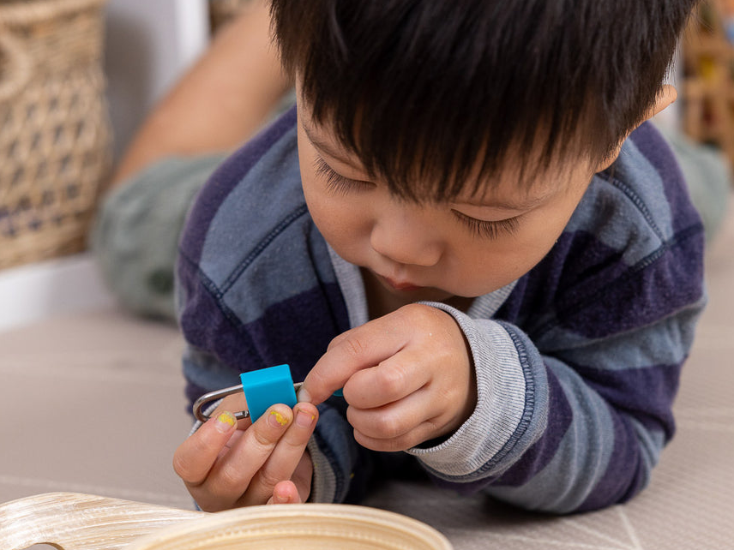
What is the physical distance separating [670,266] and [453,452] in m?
0.19

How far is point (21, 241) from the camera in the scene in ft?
4.09

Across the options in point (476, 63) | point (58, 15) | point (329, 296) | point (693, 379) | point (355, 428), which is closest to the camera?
point (476, 63)

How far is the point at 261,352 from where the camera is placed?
2.41 feet

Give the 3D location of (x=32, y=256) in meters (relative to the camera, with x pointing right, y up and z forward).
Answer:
(-0.33, 0.02, 1.26)

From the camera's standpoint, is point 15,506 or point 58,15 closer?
point 15,506

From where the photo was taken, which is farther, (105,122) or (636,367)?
(105,122)

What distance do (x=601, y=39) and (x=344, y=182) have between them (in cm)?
13

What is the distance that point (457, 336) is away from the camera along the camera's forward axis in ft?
2.03

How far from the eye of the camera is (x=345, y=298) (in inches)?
28.8

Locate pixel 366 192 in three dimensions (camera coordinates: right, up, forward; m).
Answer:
(0.00, 0.04, 0.57)

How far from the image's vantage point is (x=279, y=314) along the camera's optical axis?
737 millimetres

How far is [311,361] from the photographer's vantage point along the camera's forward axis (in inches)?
29.7

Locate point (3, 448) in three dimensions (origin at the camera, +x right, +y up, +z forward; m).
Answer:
(-0.26, -0.12, 0.90)

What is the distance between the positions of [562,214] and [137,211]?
64 centimetres

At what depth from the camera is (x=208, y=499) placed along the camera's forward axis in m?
0.64

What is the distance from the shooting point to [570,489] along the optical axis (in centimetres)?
72

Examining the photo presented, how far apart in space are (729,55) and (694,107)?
96 millimetres

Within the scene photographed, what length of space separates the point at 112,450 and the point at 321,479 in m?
0.24

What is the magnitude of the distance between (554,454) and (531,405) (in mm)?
49

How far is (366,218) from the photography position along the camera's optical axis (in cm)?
58

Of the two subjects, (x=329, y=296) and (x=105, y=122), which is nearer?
(x=329, y=296)

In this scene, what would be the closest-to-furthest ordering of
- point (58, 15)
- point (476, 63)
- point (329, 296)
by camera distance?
point (476, 63) < point (329, 296) < point (58, 15)
